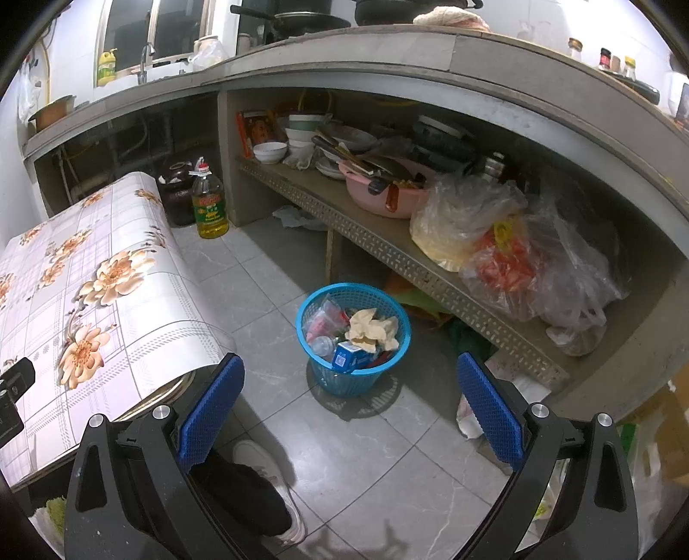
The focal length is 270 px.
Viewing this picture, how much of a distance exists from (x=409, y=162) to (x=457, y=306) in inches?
18.36

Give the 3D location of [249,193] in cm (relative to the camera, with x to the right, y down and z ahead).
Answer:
(-48.1, -42.0, 113.8)

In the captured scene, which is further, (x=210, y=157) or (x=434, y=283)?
(x=210, y=157)

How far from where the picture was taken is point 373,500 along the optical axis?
462 mm

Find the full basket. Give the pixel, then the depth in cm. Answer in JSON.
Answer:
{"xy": [353, 336], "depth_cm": 50.9}

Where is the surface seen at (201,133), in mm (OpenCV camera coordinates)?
(-888, -880, 1199)

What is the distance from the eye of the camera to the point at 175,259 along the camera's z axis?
1.060ft

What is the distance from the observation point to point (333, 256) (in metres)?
0.80

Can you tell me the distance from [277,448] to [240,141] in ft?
3.67

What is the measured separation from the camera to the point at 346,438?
0.58 m

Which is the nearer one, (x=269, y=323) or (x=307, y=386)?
(x=307, y=386)

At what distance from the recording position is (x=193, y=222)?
3.897 feet

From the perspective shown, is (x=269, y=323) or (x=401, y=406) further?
(x=269, y=323)

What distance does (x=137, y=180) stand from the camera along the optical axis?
1.706 ft

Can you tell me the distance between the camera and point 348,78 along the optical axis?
0.38m

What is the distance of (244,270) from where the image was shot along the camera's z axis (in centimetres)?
99.3

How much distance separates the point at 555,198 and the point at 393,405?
618mm

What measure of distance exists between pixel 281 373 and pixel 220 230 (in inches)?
31.03
